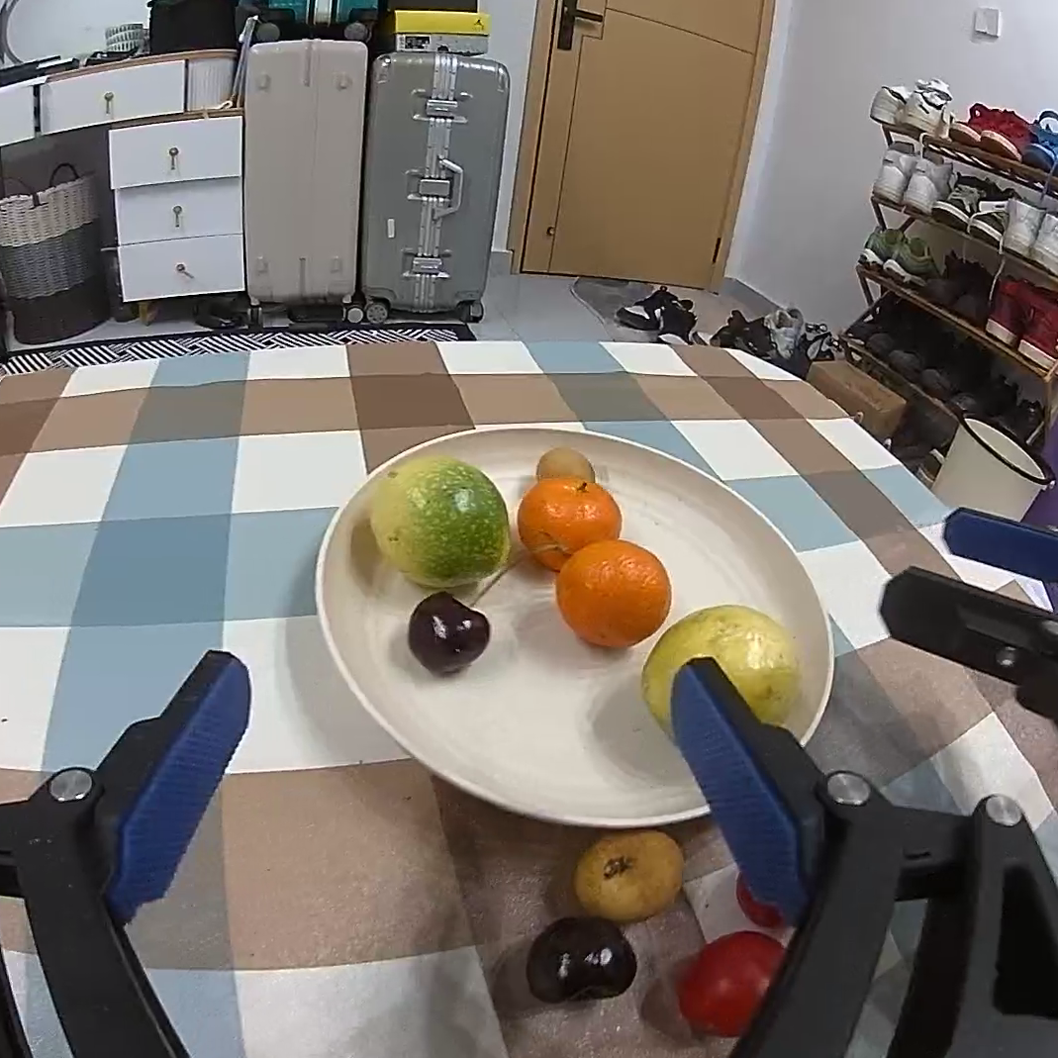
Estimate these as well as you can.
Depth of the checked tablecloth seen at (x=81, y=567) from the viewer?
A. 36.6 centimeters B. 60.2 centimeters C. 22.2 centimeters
C
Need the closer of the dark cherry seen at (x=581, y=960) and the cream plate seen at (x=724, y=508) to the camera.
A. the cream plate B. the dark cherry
B
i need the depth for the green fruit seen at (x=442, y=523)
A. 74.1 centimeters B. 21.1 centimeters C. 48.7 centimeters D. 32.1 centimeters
B
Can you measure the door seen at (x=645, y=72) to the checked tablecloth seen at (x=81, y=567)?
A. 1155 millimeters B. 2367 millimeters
B
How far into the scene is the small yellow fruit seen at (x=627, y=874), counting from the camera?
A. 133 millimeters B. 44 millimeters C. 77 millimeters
A
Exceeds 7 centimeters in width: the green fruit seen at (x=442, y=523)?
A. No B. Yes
A
